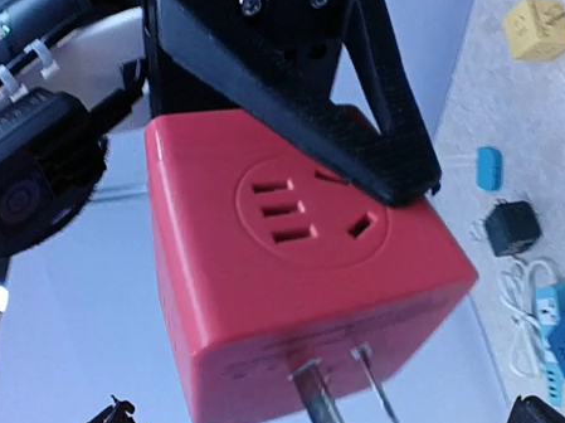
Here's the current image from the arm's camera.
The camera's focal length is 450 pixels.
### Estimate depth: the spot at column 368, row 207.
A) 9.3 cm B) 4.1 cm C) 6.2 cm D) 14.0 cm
A

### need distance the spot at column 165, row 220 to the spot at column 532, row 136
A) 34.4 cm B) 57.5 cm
B

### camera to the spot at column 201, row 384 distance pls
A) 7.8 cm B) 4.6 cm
A

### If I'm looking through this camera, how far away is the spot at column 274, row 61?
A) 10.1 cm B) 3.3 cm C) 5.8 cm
A

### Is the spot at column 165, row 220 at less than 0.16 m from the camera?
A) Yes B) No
A

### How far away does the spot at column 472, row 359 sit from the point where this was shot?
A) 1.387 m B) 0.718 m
B

